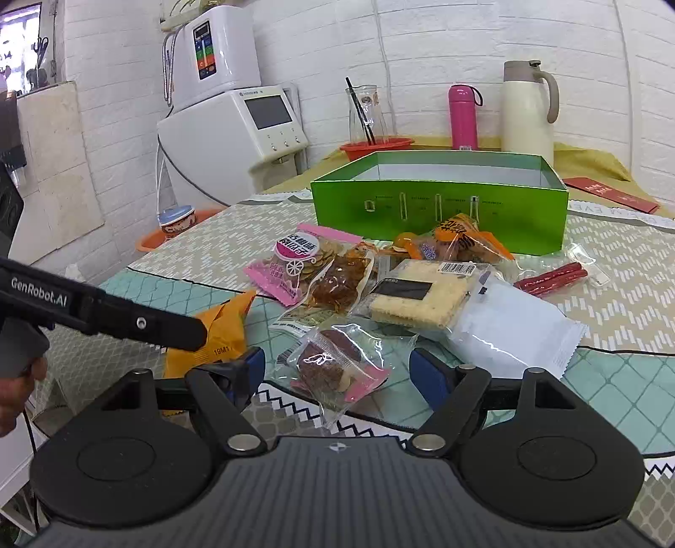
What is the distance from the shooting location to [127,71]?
757mm

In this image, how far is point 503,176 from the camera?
0.420 metres

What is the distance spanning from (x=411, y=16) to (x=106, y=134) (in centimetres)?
100.3

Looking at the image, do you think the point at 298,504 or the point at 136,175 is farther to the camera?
the point at 136,175

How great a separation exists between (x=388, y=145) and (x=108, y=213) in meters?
0.907

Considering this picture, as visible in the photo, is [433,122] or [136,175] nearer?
[433,122]

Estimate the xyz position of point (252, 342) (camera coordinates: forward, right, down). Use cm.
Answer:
(22.7, -6.5, 5.1)

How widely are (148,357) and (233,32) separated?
0.875 metres

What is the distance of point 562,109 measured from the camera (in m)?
0.548

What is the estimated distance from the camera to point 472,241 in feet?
0.761

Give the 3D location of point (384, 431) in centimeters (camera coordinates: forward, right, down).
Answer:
(14.3, 2.3, 7.9)

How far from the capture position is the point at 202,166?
857 millimetres

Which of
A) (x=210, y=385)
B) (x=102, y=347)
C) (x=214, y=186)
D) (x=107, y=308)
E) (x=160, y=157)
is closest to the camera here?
(x=210, y=385)

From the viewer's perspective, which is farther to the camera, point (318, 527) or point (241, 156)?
point (241, 156)

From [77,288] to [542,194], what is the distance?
0.332 meters

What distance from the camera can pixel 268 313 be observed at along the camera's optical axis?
0.258 metres

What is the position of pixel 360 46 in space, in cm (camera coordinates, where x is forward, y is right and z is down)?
(70.1, 5.8, -63.0)

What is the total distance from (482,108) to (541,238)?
576 millimetres

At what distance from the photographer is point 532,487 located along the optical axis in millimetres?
36

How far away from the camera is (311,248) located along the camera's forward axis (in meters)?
0.281

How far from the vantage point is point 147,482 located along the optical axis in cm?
3.7

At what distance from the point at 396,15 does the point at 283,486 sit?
93.0cm

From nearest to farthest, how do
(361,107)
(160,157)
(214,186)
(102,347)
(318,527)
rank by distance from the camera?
(318,527) < (102,347) < (361,107) < (214,186) < (160,157)
